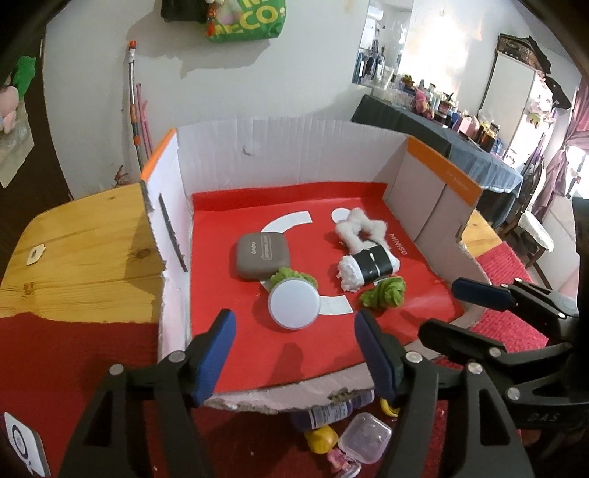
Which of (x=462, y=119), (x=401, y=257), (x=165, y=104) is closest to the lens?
(x=401, y=257)

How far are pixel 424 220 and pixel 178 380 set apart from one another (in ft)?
0.931

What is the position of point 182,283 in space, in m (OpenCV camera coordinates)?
(-0.099, 0.025, 0.179)

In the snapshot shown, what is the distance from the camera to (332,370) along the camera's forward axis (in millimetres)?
150

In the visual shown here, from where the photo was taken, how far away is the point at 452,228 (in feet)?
0.670

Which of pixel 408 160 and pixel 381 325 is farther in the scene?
pixel 408 160

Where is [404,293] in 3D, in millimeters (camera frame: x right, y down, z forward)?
(109, 39, 203)

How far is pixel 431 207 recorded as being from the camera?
8.98 inches

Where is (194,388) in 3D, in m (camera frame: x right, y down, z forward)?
(-0.035, 0.046, 0.063)

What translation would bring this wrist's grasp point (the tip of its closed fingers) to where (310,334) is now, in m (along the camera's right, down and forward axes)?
(0.013, 0.028, 0.039)

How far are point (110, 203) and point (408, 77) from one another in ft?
4.995

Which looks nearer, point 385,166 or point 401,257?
point 401,257

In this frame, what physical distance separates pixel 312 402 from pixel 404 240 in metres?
0.221

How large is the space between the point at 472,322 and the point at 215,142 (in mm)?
285

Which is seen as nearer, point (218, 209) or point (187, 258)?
point (187, 258)

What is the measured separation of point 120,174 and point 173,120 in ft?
1.486

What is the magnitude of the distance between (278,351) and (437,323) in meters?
0.112

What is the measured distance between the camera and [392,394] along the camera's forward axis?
0.061 meters

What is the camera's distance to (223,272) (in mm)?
200

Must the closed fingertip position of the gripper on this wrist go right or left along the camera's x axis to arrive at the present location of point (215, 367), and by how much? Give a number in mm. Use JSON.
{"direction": "left", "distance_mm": 34}

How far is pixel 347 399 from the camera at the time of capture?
0.354 feet

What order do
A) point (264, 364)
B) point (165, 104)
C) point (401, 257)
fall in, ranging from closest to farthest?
point (264, 364)
point (401, 257)
point (165, 104)

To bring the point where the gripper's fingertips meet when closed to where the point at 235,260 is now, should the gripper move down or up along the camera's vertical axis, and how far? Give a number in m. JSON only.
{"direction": "up", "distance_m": 0.029}

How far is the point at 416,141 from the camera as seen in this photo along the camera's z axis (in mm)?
224

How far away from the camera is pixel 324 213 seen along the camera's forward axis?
272 millimetres

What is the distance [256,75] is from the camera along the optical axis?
0.834 metres

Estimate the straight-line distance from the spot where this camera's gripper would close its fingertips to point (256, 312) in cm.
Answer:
5.8
